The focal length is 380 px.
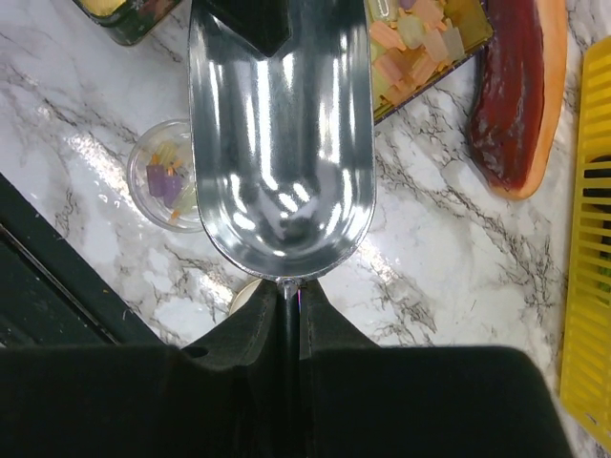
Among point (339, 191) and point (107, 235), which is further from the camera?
point (107, 235)

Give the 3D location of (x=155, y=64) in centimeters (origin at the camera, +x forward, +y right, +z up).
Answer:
(30.9, -12.7, 13.9)

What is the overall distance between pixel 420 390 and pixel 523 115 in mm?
374

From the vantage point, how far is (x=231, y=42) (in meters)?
0.118

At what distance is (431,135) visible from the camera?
13.91 inches

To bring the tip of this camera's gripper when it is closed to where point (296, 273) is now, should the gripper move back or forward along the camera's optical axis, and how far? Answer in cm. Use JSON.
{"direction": "back", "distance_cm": 3.0}

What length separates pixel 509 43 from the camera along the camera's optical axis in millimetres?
324

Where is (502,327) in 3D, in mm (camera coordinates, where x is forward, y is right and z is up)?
(395, 207, -103)

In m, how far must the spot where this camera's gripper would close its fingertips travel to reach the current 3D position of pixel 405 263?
0.242

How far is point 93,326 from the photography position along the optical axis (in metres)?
0.333

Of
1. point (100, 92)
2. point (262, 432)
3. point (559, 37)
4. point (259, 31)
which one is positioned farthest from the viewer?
point (559, 37)

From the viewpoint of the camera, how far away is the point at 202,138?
0.383ft

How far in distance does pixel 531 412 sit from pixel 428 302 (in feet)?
1.204

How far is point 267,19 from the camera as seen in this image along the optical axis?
0.376 ft

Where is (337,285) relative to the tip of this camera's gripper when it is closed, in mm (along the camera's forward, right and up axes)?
(211, 34, -33)

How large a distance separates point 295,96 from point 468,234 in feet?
1.007

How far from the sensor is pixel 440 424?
0.030m

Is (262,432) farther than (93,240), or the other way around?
(93,240)

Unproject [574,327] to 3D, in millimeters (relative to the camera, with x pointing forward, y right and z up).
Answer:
(382, 275, -100)

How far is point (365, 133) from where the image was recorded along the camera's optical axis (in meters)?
0.121

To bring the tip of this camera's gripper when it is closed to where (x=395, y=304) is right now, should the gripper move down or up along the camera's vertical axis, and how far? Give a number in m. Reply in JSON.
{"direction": "down", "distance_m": 0.054}

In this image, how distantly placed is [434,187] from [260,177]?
280 millimetres

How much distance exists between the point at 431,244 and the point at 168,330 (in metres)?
0.263

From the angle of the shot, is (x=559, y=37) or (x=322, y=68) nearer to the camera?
(x=322, y=68)

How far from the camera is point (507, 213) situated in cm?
37.7

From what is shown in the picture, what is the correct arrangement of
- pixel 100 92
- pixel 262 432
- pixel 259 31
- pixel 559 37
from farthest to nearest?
pixel 559 37 → pixel 100 92 → pixel 259 31 → pixel 262 432

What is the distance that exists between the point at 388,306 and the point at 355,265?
0.055 m
